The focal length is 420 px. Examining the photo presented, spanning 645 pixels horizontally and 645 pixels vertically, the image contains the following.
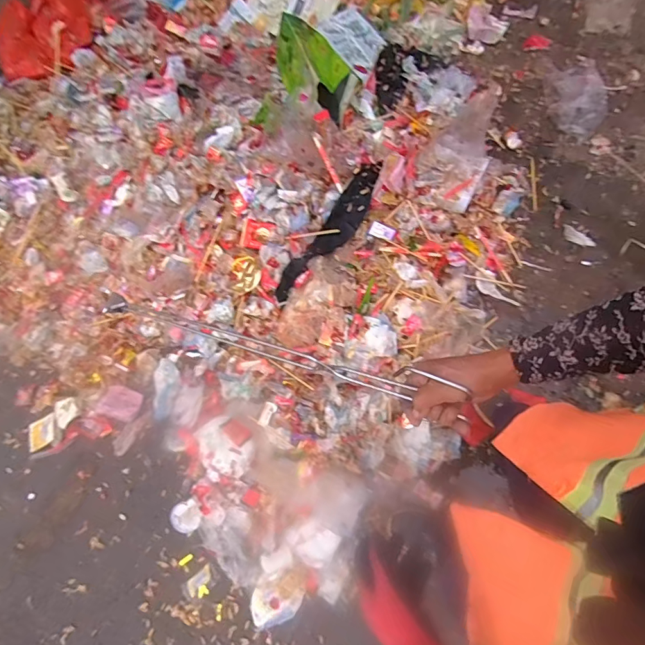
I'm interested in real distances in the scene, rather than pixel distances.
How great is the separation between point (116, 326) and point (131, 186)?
0.430 meters

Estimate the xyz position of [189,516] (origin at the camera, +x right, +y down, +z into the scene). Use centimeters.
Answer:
(-39.2, 56.9, 123.7)

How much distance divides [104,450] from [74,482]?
12.3 centimetres

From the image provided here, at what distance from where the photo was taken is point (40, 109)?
142.5 centimetres

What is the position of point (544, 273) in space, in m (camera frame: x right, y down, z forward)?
(0.757, -0.166, 1.450)

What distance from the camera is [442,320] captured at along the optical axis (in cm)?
129.1

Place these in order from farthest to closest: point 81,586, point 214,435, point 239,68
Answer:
point 239,68 → point 81,586 → point 214,435

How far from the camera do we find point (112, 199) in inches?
50.93

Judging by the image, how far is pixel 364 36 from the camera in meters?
1.685

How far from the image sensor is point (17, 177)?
1344 mm

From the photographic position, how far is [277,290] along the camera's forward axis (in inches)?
51.02

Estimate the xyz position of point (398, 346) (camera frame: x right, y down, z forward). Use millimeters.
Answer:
(225, 71, 1260)

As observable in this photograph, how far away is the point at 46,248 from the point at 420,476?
1.364 meters

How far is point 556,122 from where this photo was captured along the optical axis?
5.373 ft

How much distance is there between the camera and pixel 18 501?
50.29 inches

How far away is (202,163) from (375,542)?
1.183 m

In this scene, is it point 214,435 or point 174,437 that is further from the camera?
point 174,437

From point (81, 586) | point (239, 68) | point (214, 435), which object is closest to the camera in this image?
point (214, 435)

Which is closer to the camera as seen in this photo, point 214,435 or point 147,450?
point 214,435

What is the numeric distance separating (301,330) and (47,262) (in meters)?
0.856

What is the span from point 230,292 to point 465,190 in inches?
33.54

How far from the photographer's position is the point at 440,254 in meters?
1.429
